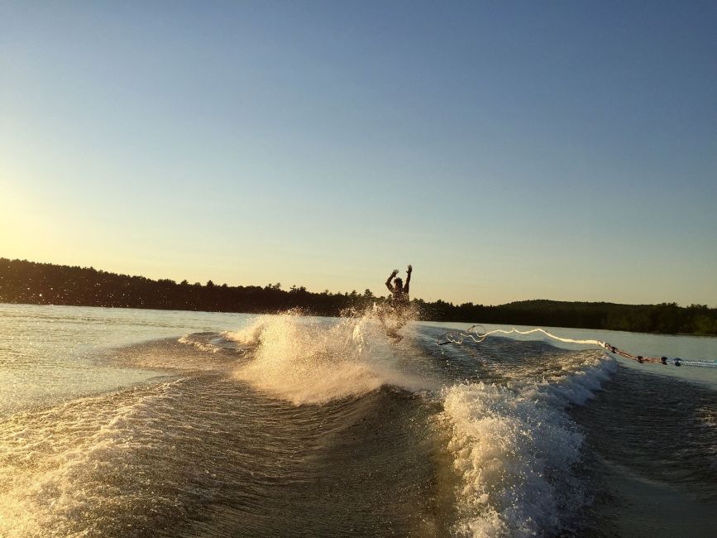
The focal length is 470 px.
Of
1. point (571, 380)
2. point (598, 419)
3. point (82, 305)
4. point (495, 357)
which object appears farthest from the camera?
point (82, 305)

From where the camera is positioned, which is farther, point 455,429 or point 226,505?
point 455,429

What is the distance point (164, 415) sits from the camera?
8172 millimetres

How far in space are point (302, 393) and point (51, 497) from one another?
22.3ft

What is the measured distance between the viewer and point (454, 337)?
26.1m

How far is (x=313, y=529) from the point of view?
176 inches

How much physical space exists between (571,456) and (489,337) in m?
23.5

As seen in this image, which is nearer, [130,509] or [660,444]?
[130,509]

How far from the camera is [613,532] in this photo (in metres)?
4.39

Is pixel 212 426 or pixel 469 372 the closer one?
pixel 212 426

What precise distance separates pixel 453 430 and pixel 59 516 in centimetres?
491

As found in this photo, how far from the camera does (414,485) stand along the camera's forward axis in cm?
550

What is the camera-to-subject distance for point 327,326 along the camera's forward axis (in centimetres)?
2959

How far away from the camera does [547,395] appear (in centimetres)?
1008

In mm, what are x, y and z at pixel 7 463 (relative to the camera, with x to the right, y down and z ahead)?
(-4173, 2312, 5582)

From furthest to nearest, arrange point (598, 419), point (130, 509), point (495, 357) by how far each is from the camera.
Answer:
point (495, 357) → point (598, 419) → point (130, 509)

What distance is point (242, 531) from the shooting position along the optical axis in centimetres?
438

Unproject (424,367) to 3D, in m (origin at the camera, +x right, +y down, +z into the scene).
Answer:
(1.99, 2.98, 14.16)

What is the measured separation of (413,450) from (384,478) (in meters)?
0.99

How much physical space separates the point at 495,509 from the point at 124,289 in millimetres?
82952

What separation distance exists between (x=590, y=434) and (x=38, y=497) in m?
7.98

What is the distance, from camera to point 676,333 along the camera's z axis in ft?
143

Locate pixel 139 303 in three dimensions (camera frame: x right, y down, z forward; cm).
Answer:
(-3452, 541, 7406)
